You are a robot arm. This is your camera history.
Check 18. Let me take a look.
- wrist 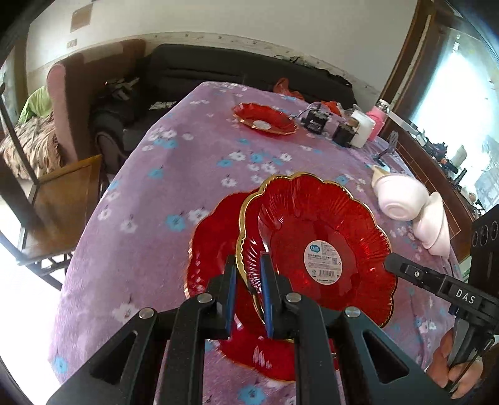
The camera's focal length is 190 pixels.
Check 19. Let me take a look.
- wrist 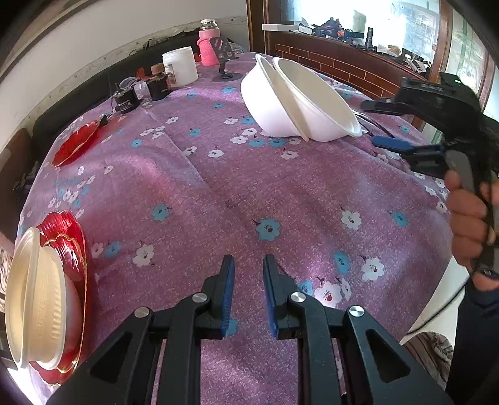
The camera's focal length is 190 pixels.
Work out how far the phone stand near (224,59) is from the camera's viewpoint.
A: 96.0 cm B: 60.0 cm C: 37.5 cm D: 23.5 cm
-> C
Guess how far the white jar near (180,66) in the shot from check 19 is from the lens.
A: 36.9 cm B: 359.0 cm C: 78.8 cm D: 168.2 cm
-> A
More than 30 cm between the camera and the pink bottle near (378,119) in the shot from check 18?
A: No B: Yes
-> B
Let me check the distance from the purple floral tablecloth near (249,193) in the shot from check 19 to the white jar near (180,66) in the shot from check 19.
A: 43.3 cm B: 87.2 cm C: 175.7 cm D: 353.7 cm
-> A
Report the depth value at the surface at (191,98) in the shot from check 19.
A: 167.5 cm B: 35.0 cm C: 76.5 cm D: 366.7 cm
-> B
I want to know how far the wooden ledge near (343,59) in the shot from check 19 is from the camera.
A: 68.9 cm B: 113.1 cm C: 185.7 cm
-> A
